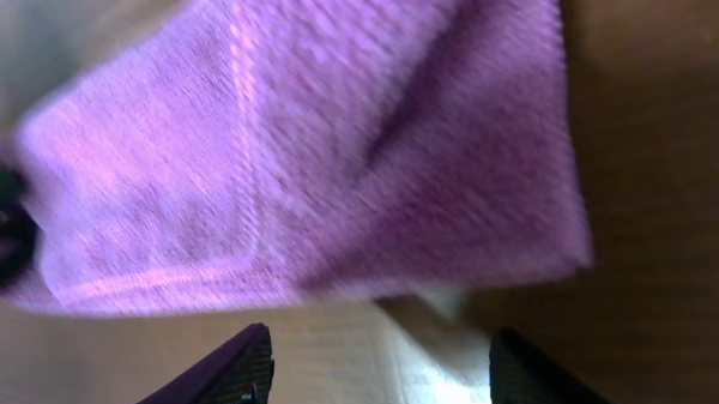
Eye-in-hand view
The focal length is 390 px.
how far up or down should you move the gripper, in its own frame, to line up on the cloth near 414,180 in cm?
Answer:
3.7 up
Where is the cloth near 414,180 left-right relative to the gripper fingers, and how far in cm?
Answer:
0.9 right
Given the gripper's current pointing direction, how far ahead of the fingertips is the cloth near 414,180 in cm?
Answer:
2.4
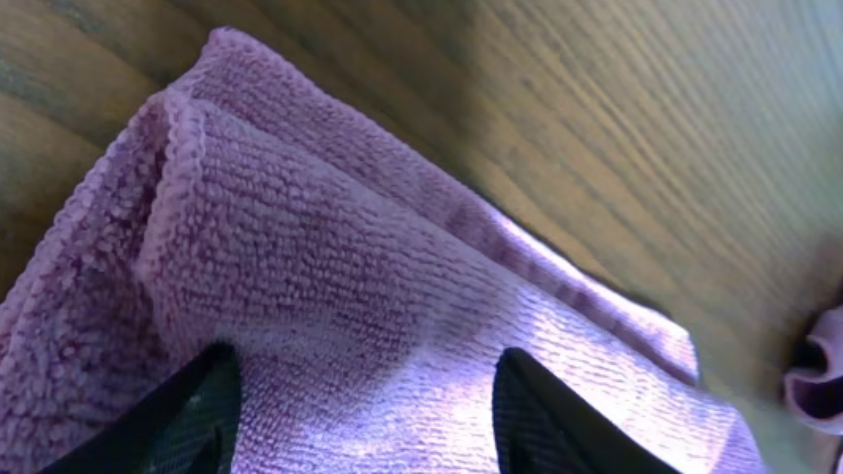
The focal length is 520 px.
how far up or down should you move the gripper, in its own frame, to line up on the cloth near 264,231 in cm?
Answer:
2.4 up
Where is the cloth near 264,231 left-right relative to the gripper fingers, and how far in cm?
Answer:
1.7 left
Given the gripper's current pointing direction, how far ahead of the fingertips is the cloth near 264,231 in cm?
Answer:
1.0
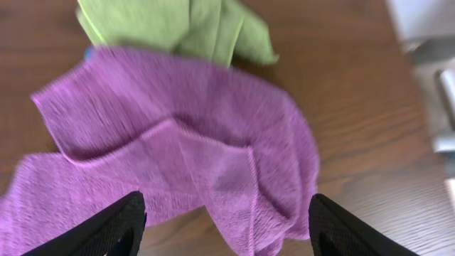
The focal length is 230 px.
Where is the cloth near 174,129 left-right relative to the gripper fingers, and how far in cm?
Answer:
4.7 left
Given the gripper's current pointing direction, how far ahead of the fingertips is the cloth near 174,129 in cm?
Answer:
11.9
